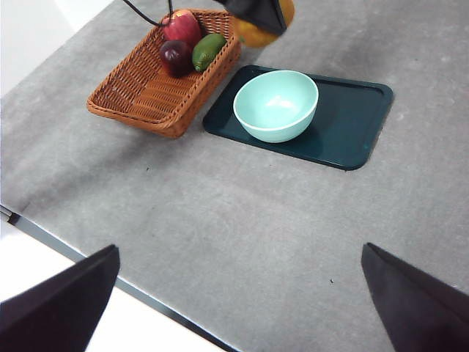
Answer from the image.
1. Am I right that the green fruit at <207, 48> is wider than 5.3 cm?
no
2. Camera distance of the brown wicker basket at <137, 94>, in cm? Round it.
~62 cm
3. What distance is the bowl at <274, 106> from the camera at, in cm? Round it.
~52 cm
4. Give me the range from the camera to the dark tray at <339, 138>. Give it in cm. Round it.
~47 cm
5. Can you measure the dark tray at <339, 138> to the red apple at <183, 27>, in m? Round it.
~0.36 m
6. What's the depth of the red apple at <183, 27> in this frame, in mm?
~608 mm
